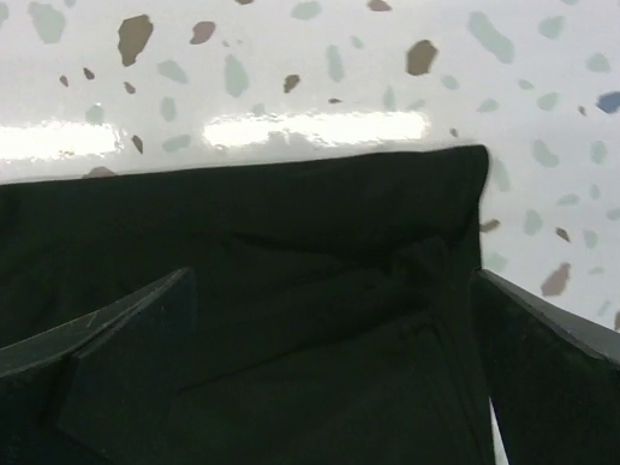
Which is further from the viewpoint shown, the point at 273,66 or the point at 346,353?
the point at 346,353

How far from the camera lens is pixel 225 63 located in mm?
231

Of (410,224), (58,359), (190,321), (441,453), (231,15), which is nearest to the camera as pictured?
(58,359)

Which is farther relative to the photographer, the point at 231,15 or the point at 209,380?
the point at 209,380

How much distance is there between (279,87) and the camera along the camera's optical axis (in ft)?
0.769

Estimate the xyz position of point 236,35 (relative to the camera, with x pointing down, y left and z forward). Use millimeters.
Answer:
(-96, 36, 229)

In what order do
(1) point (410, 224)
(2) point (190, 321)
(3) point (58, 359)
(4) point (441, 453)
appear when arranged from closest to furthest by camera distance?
(3) point (58, 359) → (2) point (190, 321) → (1) point (410, 224) → (4) point (441, 453)

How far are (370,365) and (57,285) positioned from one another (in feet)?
0.547

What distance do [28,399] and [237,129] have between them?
181 mm

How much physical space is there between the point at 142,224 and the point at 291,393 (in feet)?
0.391

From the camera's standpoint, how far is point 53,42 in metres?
0.225

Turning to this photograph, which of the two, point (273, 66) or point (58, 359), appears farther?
point (273, 66)

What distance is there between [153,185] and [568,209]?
0.729 ft

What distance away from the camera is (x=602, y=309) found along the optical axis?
265mm

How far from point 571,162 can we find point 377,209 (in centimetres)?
11.1

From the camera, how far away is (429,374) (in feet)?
0.861

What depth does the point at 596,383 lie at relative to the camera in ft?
0.248

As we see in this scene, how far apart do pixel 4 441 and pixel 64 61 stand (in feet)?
0.678

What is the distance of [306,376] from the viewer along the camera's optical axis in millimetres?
258

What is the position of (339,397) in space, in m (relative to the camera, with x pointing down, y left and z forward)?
(0.091, -0.016, 0.261)

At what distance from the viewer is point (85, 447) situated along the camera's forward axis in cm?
8.8

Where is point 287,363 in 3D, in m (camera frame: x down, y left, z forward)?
(0.070, 0.012, 0.256)

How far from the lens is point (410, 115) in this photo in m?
0.240
